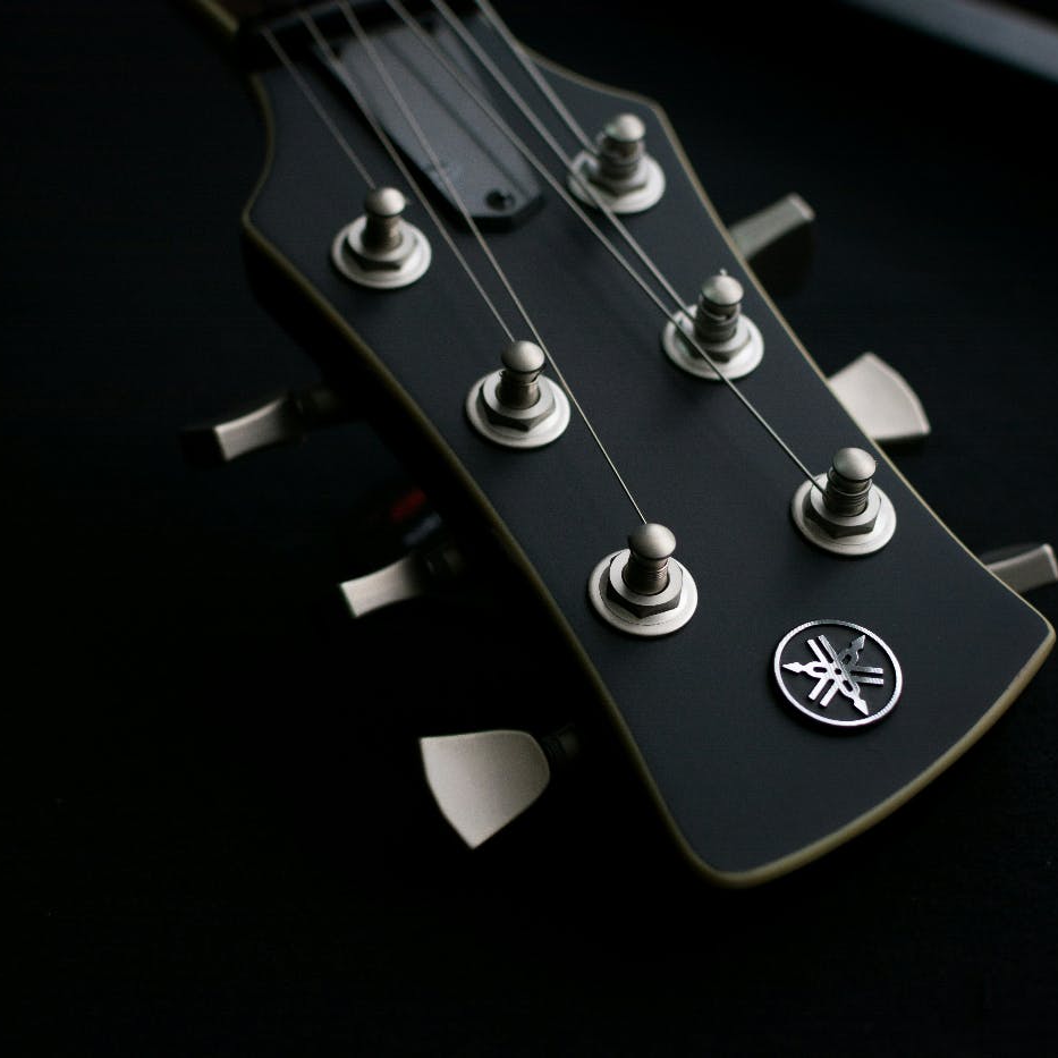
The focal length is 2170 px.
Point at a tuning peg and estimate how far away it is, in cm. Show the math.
Position in the image: (264, 426)
Endpoints: (183, 453), (341, 399)
Span in the image = √((341 - 183)² + (453 - 399)²) = 167 px
Physical span ≈ 2.8 cm
Distance = focal length · physical span / span in the image = 2170 · 2.8 / 167 = 36.4 cm
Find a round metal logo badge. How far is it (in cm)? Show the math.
Position in the image: (837, 674)
Endpoints: (777, 652), (897, 694)
Span in the image = √((897 - 777)² + (694 - 652)²) = 127 px
Physical span ≈ 1.9 cm
Distance = focal length · physical span / span in the image = 2170 · 1.9 / 127 = 32.5 cm
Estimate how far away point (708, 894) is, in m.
0.310
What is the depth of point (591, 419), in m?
0.348
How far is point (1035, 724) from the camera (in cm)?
39.7
